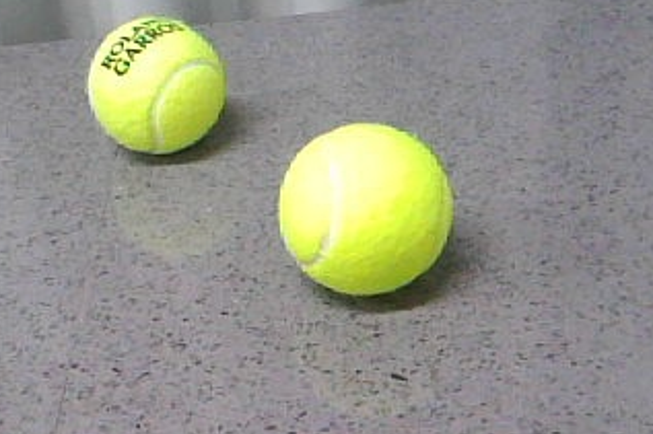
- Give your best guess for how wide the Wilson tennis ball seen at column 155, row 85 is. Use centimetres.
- roughly 6.6 centimetres
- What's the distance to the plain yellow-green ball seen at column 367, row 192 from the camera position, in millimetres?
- roughly 368 millimetres
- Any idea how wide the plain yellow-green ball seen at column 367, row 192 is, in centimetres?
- roughly 6.5 centimetres
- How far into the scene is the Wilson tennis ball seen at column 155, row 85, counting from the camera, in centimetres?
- roughly 47.7 centimetres
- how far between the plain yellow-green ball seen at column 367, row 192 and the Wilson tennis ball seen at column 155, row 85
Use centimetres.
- roughly 15.2 centimetres
